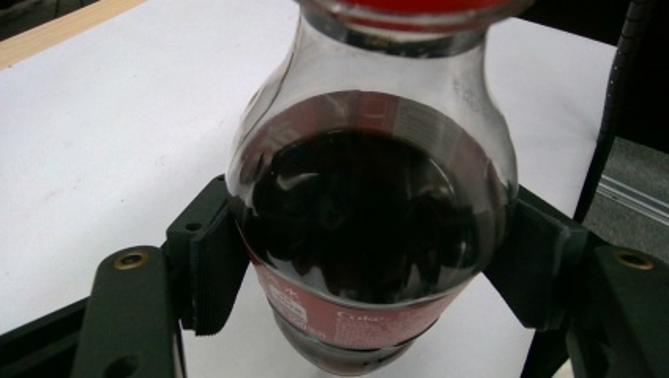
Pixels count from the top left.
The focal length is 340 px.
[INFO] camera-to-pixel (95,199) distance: 0.243 m
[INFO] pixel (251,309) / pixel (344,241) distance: 0.157 m
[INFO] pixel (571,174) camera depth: 0.264 m
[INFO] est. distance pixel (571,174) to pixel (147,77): 0.379 m
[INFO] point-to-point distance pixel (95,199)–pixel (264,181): 0.233 m
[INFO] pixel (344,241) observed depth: 0.065 m
